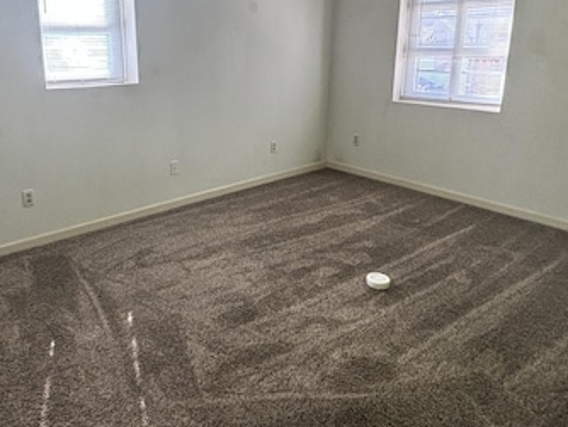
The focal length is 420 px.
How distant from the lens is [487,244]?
11.4ft

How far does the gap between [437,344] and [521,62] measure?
2.49 meters

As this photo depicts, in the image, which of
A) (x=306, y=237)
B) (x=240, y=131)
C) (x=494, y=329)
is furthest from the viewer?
(x=240, y=131)

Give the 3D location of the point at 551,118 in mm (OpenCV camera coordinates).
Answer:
(1928, -770, 3687)

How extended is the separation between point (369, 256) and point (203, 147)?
1680mm

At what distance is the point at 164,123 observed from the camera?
134 inches

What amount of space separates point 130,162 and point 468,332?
243cm

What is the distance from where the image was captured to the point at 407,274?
2.95 m

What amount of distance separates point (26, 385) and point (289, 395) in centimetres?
110

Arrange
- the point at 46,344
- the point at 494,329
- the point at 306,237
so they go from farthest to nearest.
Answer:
1. the point at 306,237
2. the point at 494,329
3. the point at 46,344

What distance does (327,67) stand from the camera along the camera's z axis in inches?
189

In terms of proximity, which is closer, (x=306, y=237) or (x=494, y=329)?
(x=494, y=329)

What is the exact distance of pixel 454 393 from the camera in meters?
2.08

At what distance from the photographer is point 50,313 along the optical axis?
2188 millimetres

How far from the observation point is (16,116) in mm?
2470

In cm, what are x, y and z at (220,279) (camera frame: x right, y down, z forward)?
(-42, 39, 267)

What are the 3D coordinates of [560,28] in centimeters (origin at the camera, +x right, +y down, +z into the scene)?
(193, -139, 346)

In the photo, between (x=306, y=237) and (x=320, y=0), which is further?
(x=320, y=0)

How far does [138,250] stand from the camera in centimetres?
291

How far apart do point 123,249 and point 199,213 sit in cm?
86

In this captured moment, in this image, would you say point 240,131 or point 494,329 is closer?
point 494,329

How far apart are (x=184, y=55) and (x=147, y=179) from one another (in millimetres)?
1112

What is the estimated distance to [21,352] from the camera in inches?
75.2
